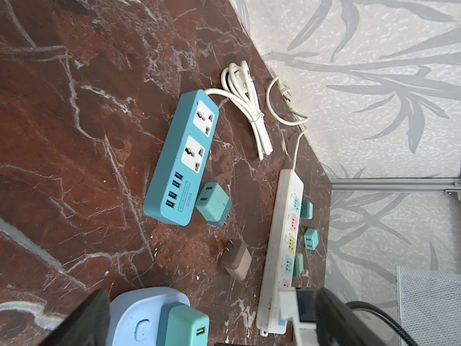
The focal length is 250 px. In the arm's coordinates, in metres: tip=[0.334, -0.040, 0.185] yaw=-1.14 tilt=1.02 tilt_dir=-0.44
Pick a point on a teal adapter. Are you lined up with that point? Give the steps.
Teal adapter: pixel (182, 338)
Going straight down, the gripper lands at: (41, 245)
Error right in the image ≈ 0.111 m
Error up in the image ≈ -0.094 m
Image right, in the arm's axes = (cos(yaw), sin(yaw)) = (cos(-1.14), sin(-1.14)) = (0.418, -0.909)
Image up, in the arm's axes = (-sin(yaw), cos(yaw)) = (0.909, 0.418)
Move = error right · image right + error up · image up = 0.111 · (0.418, -0.909) + (-0.094) · (0.909, 0.418) = (-0.039, -0.140) m
Target = tip + move = (0.334, -0.040) + (-0.039, -0.140) = (0.295, -0.180) m
Distance to move = √((-0.039)² + (-0.140)²) = 0.145 m
Lined up (within 0.02 m)? 0.145 ≥ 0.02, so no
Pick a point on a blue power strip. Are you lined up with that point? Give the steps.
Blue power strip: pixel (173, 189)
Going straight down, the gripper lands at: (41, 245)
Error right in the image ≈ 0.114 m
Error up in the image ≈ 0.044 m
Image right, in the arm's axes = (cos(yaw), sin(yaw)) = (cos(-1.14), sin(-1.14)) = (0.418, -0.909)
Image up, in the arm's axes = (-sin(yaw), cos(yaw)) = (0.909, 0.418)
Move = error right · image right + error up · image up = 0.114 · (0.418, -0.909) + 0.044 · (0.909, 0.418) = (0.088, -0.085) m
Target = tip + move = (0.334, -0.040) + (0.088, -0.085) = (0.422, -0.125) m
Distance to move = √(0.088² + (-0.085)²) = 0.122 m
Lined up (within 0.02 m)? 0.122 ≥ 0.02, so no
